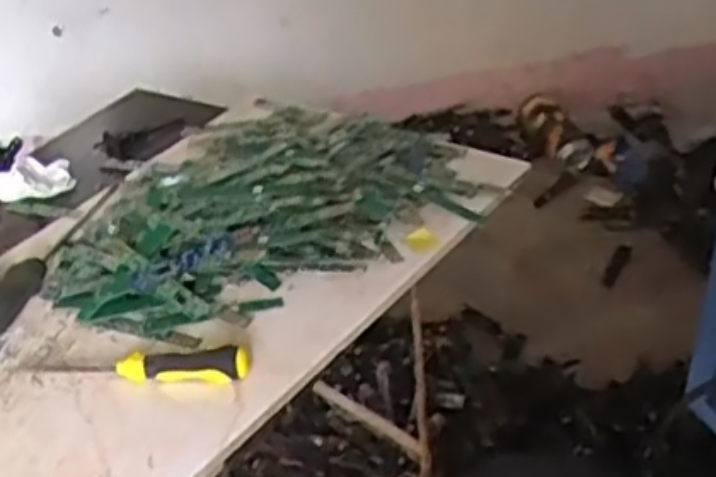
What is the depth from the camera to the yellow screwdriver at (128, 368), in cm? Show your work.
Edge pixels: (16, 368), (249, 350)
True span parallel to the image plane ≈ 15.6 cm
Span in pixels = sqrt((249 - 16)^2 + (368 - 350)^2) = 234 px
Focal length ≈ 950 px
Distance from the camera = focal length * true span / span in pixels = 950 * 15.6 / 234 = 63.3 cm
